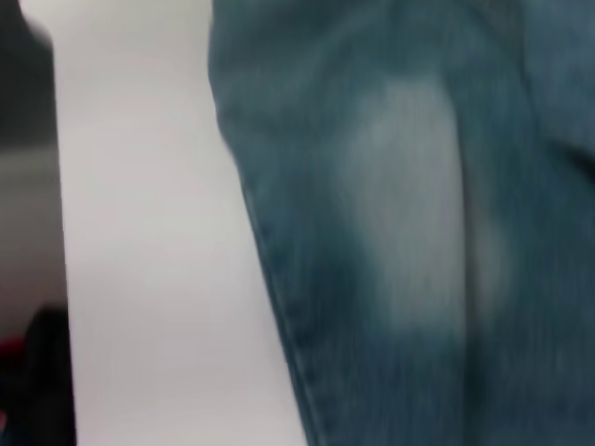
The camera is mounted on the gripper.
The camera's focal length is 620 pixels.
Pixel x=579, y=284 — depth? The camera is 0.306 metres from pixel x=579, y=284.
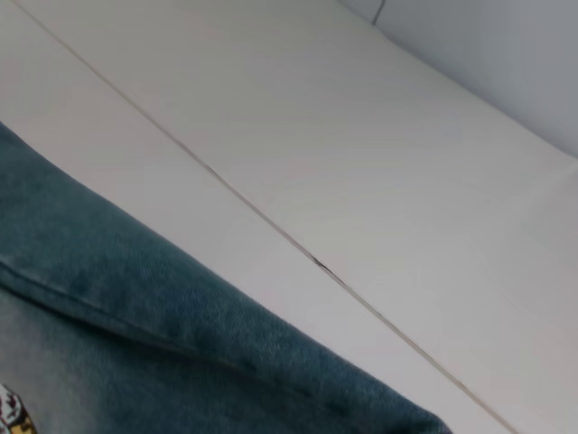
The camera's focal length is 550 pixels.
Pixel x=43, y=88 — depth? The camera is 0.406 metres from pixel x=43, y=88.
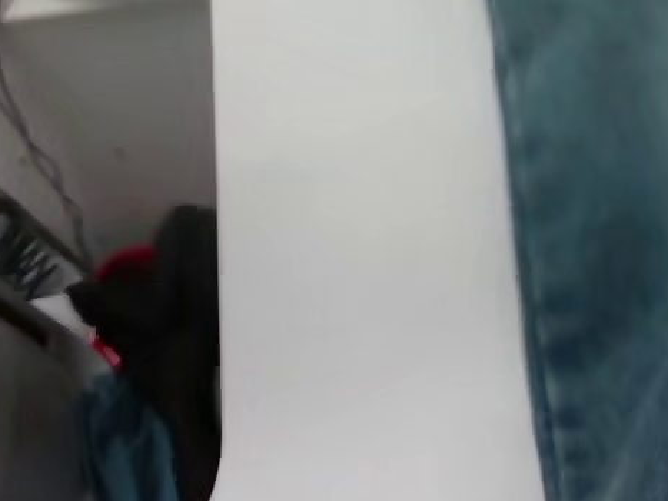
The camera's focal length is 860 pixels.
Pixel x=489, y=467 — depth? The camera is 0.232 metres from pixel x=489, y=467.
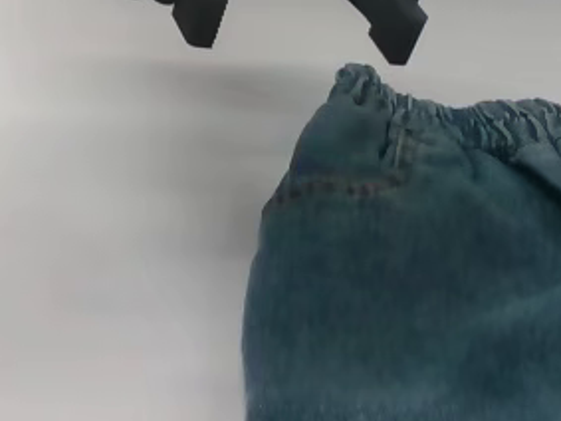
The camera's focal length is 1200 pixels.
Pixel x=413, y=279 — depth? The camera is 0.460 metres from pixel x=413, y=279.
